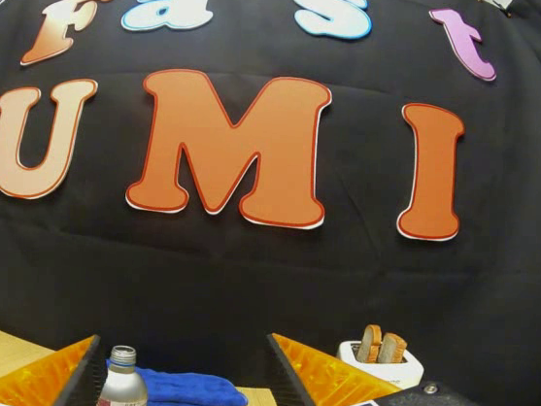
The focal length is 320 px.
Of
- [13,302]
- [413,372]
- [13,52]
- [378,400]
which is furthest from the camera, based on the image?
[13,52]

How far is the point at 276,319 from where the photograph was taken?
56.5 cm

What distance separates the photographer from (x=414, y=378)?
0.347 meters

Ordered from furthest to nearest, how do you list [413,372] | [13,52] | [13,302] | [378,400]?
[13,52] → [13,302] → [413,372] → [378,400]

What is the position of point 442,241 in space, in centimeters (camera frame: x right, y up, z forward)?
(36.4, -8.4, 57.4)

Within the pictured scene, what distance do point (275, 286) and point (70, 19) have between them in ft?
3.480

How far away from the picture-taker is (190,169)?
58.6cm

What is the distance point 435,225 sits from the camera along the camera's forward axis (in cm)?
57.3

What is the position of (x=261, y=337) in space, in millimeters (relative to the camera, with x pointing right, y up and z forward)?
(-2, -297, 565)

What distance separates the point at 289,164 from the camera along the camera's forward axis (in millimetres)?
588

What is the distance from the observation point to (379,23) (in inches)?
26.23

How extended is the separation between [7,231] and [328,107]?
80.3cm

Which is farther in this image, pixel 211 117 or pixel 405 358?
pixel 211 117

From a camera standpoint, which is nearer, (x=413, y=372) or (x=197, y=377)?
(x=413, y=372)

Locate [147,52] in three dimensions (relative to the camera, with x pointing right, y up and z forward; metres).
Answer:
(-0.276, 0.426, 0.645)

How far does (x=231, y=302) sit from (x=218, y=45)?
64.6cm

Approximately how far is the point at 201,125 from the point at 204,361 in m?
0.549

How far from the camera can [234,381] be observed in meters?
0.561

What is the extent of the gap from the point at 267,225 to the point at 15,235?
0.583m

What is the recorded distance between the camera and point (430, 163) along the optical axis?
0.589m

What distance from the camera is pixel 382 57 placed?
25.17 inches

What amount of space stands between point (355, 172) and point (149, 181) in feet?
1.319
